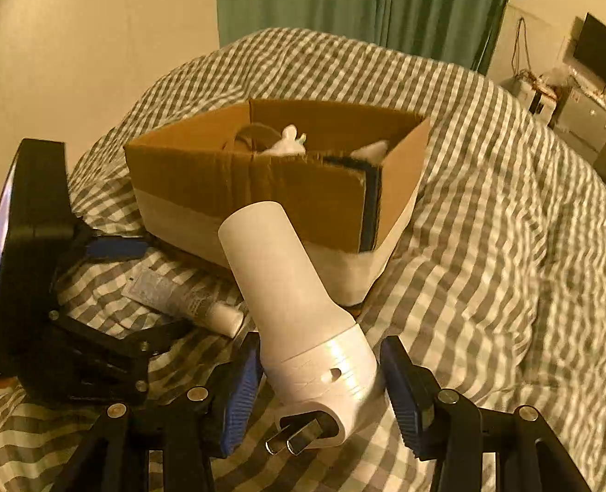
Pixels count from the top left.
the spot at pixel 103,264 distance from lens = 19 centimetres
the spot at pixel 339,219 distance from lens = 14 centimetres
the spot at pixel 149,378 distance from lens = 16 centimetres
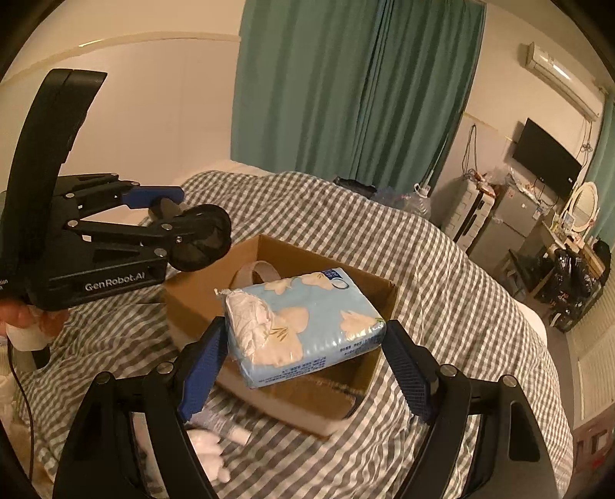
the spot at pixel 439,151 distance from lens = 183 centimetres
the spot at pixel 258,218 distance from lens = 46 centimetres
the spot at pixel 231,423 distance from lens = 21 centimetres
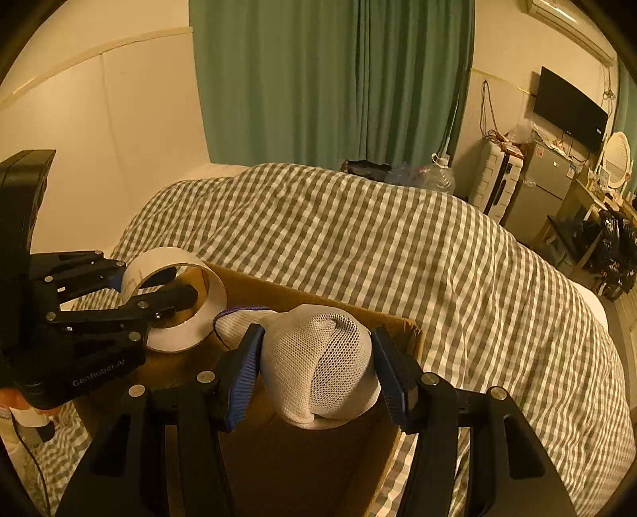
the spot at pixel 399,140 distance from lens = 191 centimetres
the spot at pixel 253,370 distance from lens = 9 centimetres
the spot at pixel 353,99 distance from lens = 173 centimetres
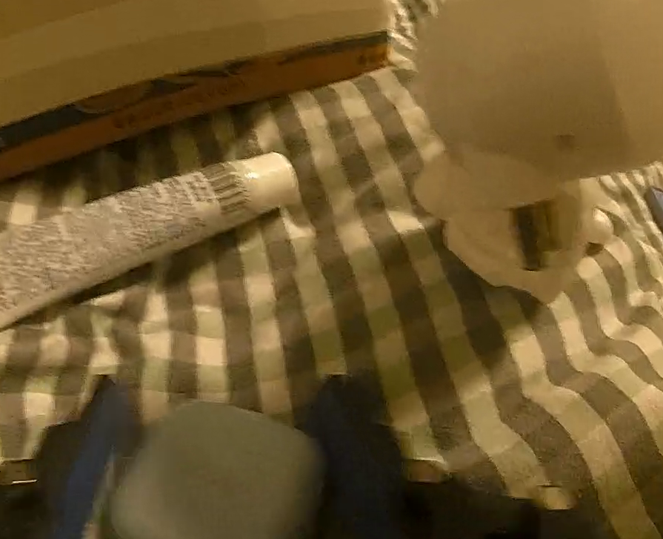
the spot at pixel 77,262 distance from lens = 12 centimetres
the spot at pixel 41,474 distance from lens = 7 centimetres
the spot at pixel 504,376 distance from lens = 11 centimetres
